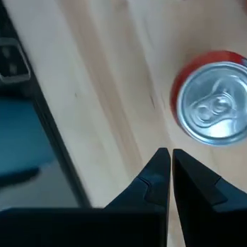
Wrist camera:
Of the red can at (219, 102) and the spot at (146, 126), the one in front from the camera's view is the red can at (219, 102).
The vector from the red can at (219, 102) to the spot at (207, 41) has a length of thirteen centimetres.
Ranking the spot at (207, 41) and the spot at (143, 193) by depth, the farther comes out as the spot at (207, 41).
